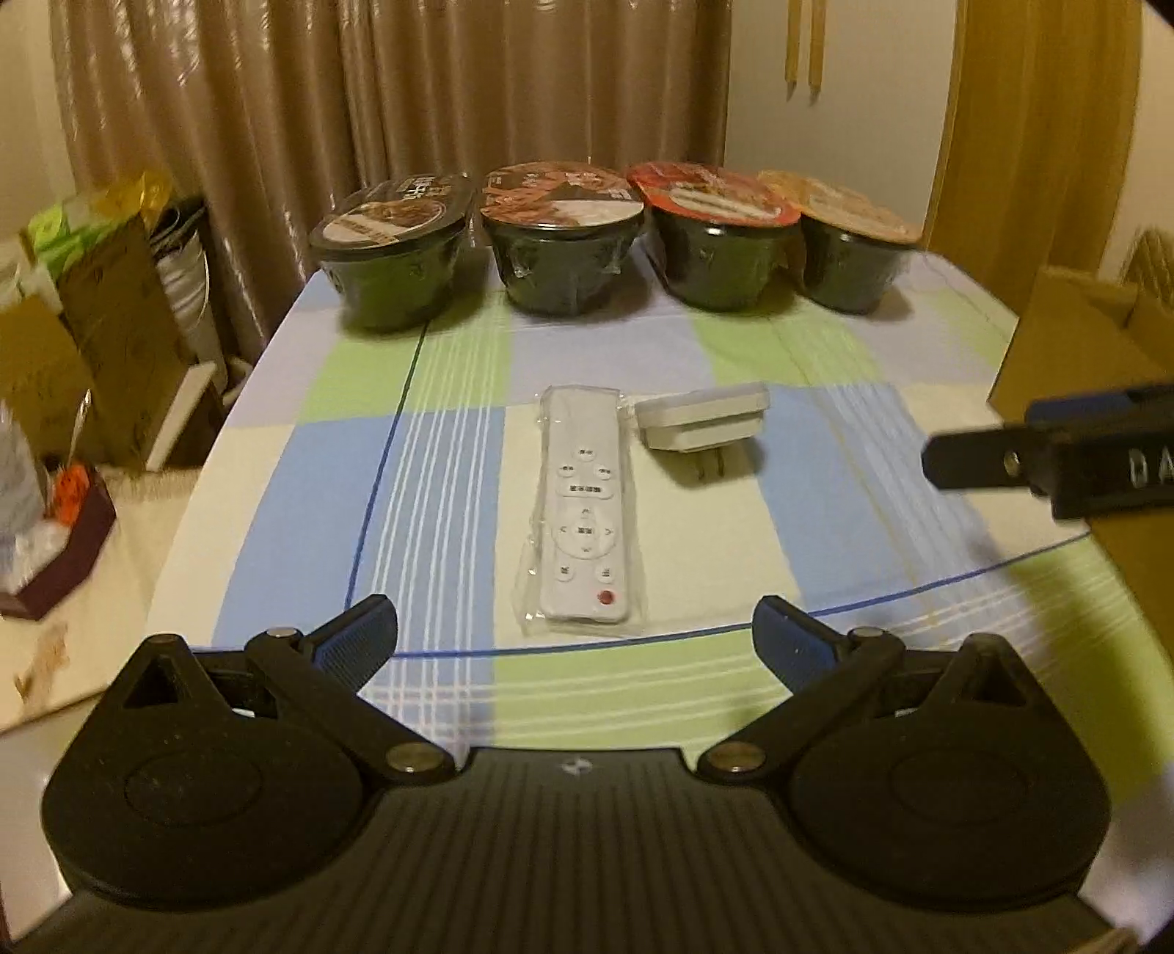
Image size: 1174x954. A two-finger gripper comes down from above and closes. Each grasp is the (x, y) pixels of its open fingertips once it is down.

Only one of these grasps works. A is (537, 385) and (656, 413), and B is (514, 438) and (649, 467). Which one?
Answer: B

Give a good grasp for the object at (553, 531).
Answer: [[519, 495], [644, 495]]

